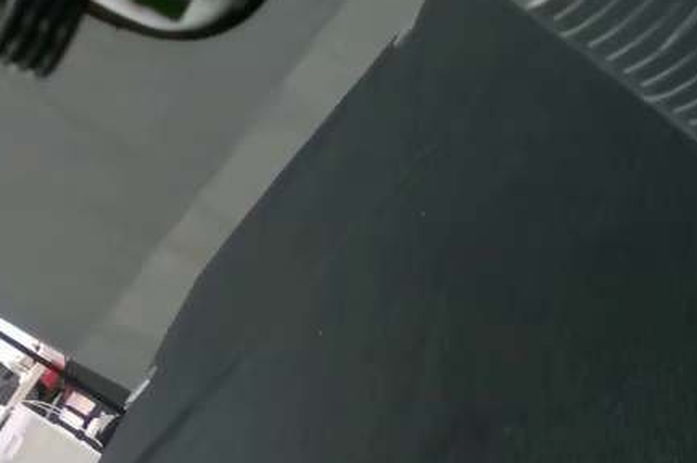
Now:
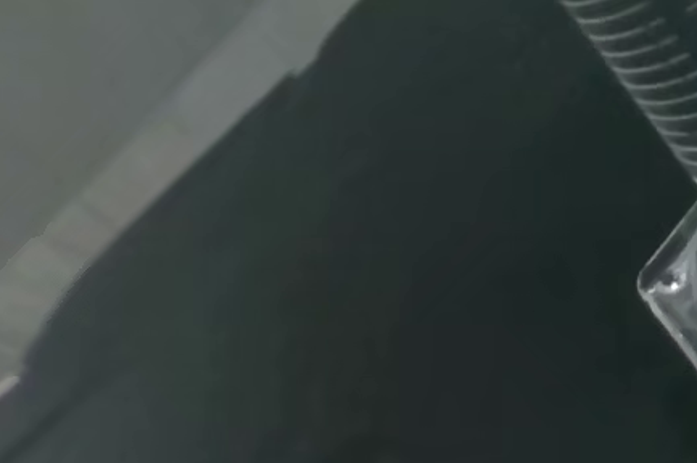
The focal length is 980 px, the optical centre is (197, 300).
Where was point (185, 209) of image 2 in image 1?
[295, 196]
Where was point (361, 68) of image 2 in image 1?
[458, 26]
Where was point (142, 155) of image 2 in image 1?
[255, 148]
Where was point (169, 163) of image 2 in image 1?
[284, 153]
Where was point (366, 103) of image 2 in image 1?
[464, 61]
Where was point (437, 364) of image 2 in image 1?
[548, 321]
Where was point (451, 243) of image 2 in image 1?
[557, 193]
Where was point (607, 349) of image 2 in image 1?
out of view
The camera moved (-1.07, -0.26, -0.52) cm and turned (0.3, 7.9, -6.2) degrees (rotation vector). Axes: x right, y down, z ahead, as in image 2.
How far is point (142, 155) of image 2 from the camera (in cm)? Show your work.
Match in image 1: (255, 148)
Lens distortion: small
With the camera's turn undone = (255, 148) rotated by (-0.3, -7.9, 6.2) degrees = (136, 153)
Shift in x = 136 - 142 = -6 px, too small to triangulate
Depth ≈ 186.5 cm
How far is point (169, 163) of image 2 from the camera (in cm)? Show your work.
Match in image 1: (284, 153)
Lens distortion: small
With the camera's turn undone = (284, 153) rotated by (-0.3, -7.9, 6.2) degrees = (164, 162)
Shift in x = 164 - 169 = -5 px, too small to triangulate
Depth ≈ 186.6 cm
